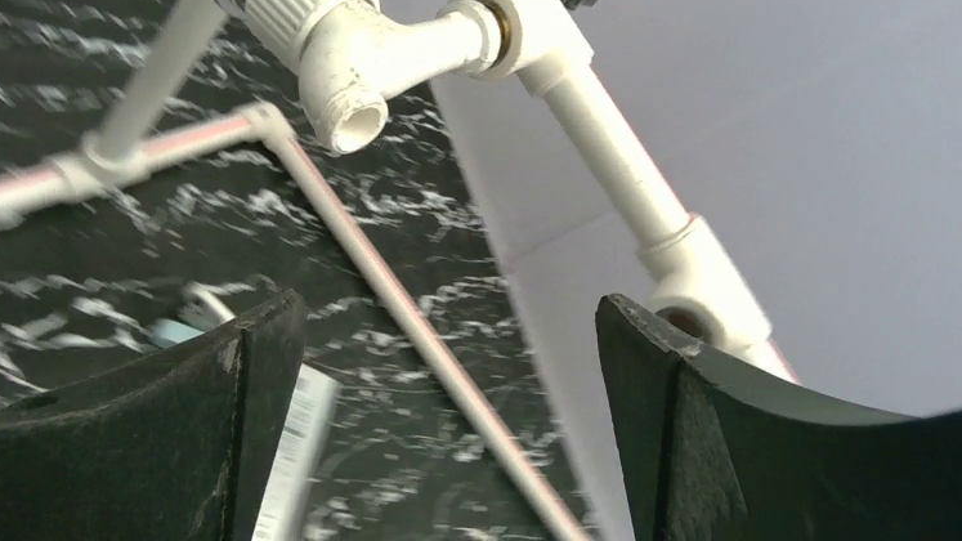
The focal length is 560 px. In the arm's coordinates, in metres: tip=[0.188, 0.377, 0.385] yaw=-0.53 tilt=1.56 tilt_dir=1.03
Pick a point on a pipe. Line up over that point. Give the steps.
Pipe: at (195, 22)
Spot straight below the gripper: (81, 532)
Offset right in the image ~ -0.084 m (measured parallel to the ground, though from here the point appears right of the landing spot)
Offset up in the image ~ 0.227 m
Image right, in the arm's axes = (cos(yaw), sin(yaw)) = (cos(-0.53), sin(-0.53)) = (0.863, -0.506)
Image up, in the arm's axes = (-sin(yaw), cos(yaw)) = (0.506, 0.863)
Move = offset right * image right + offset up * image up = -0.084 * (0.863, -0.506) + 0.227 * (0.506, 0.863) = (0.042, 0.238) m
Target = tip + move = (0.188, 0.377) + (0.042, 0.238) = (0.230, 0.615) m
Distance to move = sqrt(0.042**2 + 0.238**2) = 0.242 m
Lined up already (within 0.02 m)? 0.242 >= 0.02, so no
